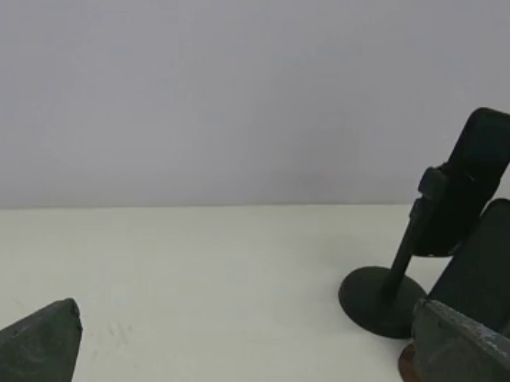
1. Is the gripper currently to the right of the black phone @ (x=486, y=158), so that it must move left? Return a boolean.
false
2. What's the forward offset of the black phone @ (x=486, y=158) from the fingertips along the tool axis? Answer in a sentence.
Along the tool axis, the black phone @ (x=486, y=158) sits beyond the tool tip by 0.300 m.
